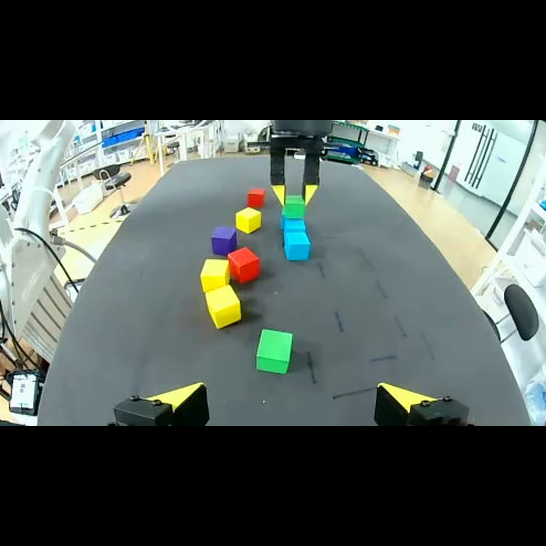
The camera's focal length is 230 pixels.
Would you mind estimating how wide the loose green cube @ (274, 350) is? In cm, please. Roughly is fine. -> 3
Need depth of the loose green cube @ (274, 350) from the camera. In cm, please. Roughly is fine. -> 21
